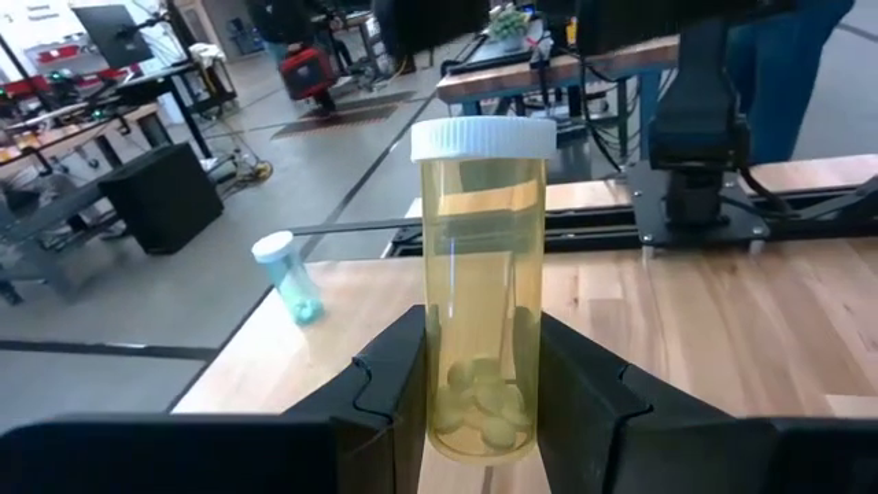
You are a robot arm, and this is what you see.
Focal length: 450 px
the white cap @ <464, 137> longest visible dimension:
27 mm.
